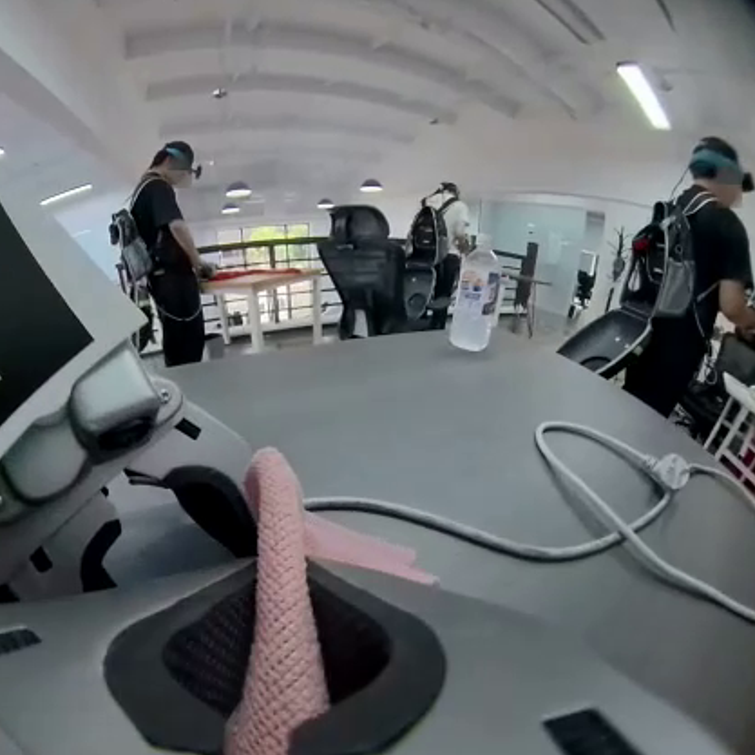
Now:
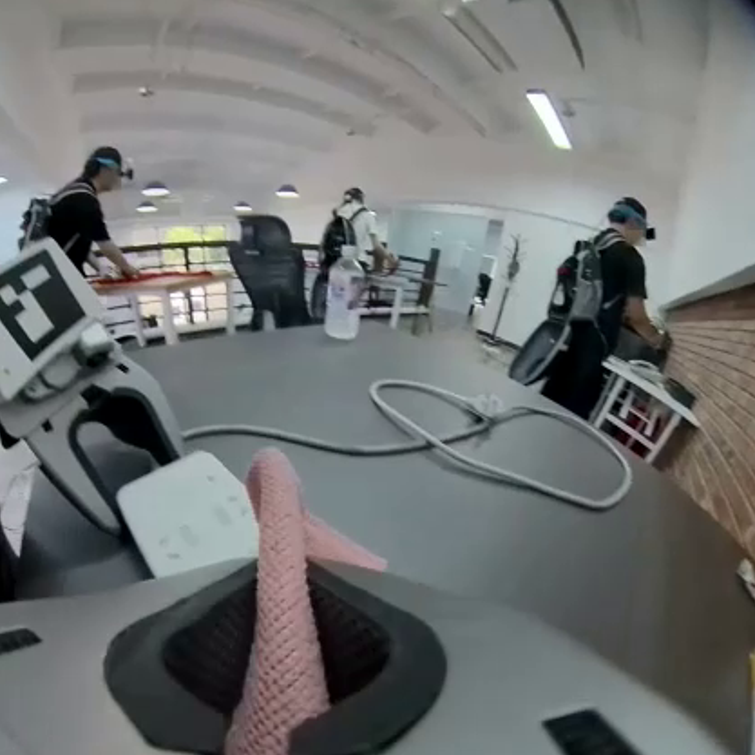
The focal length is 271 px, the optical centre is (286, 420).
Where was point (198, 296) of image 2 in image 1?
[284, 294]
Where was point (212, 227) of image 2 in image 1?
[296, 225]
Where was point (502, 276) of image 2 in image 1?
[607, 275]
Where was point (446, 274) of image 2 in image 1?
[545, 271]
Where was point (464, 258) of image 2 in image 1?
[562, 253]
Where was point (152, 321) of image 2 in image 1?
[238, 319]
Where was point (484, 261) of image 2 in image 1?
[583, 257]
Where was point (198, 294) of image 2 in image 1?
[284, 292]
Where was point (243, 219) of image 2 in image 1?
[335, 212]
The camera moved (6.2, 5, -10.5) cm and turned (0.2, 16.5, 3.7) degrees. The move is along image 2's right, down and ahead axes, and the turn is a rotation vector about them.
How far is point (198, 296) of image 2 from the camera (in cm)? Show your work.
Same point in image 1: (284, 294)
Lens distortion: too large to triangulate
Depth ≈ 321.6 cm
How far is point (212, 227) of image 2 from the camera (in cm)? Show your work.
Same point in image 1: (296, 225)
Lens distortion: too large to triangulate
Depth ≈ 431.6 cm
